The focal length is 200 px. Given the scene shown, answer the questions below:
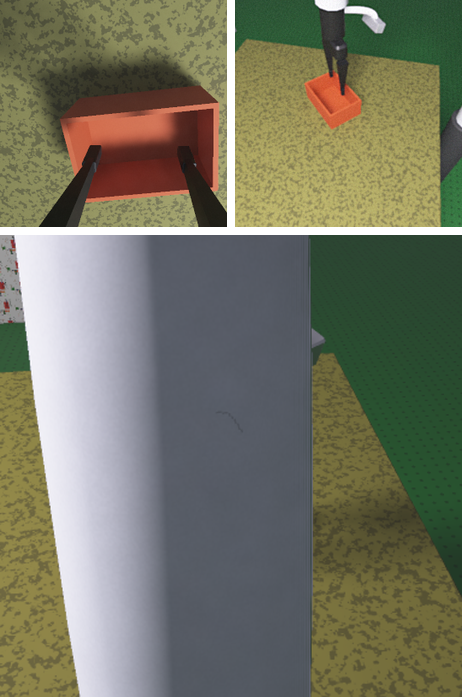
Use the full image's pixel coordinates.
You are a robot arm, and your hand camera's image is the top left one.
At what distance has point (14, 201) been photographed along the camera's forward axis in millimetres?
326

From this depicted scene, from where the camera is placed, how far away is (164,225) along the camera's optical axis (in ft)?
1.02

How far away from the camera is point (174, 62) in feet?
0.70

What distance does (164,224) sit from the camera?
311 mm

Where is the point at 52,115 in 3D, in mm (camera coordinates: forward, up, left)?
(261, -1, 73)

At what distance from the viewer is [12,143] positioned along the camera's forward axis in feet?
0.94

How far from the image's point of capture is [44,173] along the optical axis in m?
0.30

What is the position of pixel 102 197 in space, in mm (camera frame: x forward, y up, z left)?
(223, -89, 10)

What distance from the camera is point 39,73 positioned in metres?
0.24

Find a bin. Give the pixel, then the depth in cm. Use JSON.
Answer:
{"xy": [144, 140], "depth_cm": 25.5}

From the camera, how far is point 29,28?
223 millimetres
